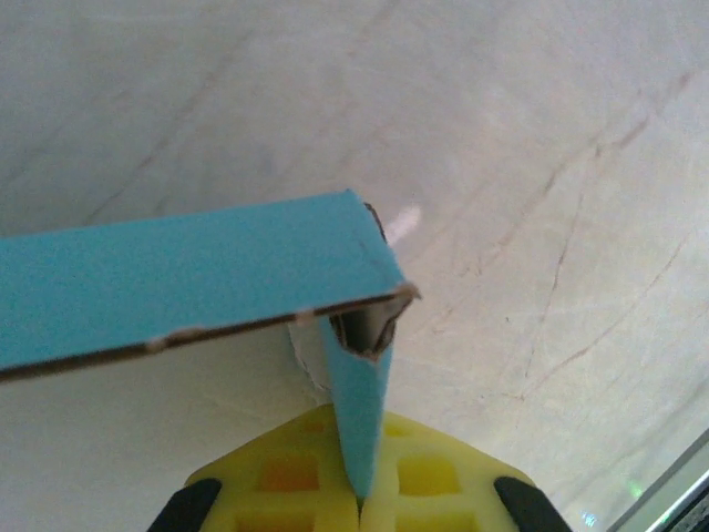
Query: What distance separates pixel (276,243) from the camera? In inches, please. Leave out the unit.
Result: 2.0
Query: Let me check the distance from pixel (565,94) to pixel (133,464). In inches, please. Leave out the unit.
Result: 5.7
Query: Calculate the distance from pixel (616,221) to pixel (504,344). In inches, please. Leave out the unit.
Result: 2.1
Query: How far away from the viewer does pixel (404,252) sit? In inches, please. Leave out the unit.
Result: 4.4
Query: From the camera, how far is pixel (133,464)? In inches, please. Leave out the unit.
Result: 4.2
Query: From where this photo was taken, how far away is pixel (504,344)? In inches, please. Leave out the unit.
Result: 5.5
